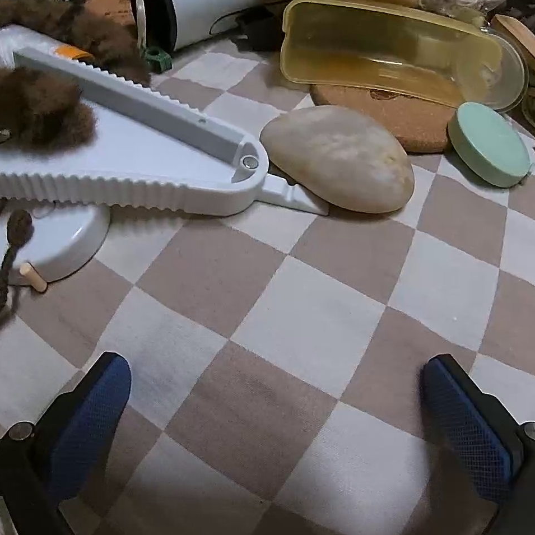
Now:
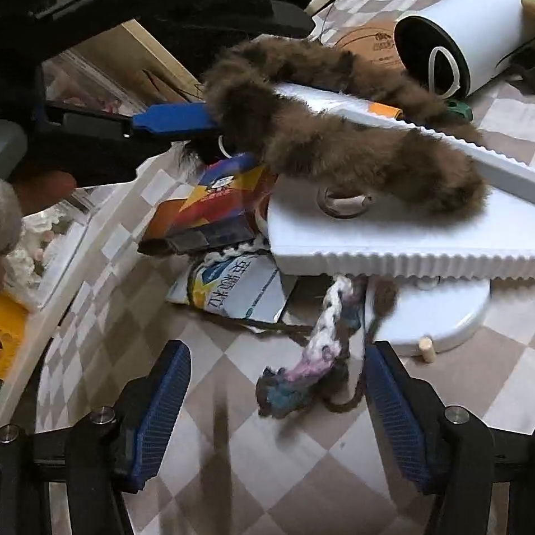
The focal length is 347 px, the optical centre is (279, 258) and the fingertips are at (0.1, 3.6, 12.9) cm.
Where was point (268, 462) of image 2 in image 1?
out of view
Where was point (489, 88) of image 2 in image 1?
[207, 44]
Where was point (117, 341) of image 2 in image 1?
out of view
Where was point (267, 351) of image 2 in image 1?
out of view
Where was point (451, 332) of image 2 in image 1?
[50, 258]
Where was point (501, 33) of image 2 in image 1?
out of view
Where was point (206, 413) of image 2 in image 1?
out of view
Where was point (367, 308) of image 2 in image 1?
out of view
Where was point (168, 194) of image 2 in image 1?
out of view
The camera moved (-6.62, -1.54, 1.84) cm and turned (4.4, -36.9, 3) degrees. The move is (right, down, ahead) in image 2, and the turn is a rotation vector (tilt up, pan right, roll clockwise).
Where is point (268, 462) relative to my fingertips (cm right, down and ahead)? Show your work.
In image 1: out of view, so can't triangulate
Depth by eye ≈ 13.2 cm
Right of the camera ≈ -0.5 cm
Down from the camera ≈ 8.9 cm
From the fingertips = (right, down, depth) − fingertips = (-0.5, 8.9, 13.2) − (0.1, 3.6, 12.9) = (-0.6, 5.3, 0.3) cm
Between the fingers? no
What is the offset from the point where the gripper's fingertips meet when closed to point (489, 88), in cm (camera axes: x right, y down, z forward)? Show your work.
In image 1: (207, 44)
Lens distortion: too large to triangulate
Depth by eye ≈ 18.6 cm
Right of the camera ≈ 14.5 cm
Down from the camera ≈ -11.7 cm
From the fingertips = (right, down, depth) − fingertips = (14.5, -11.7, 18.6) − (0.1, 3.6, 12.9) = (14.4, -15.3, 5.7) cm
Between the fingers? no
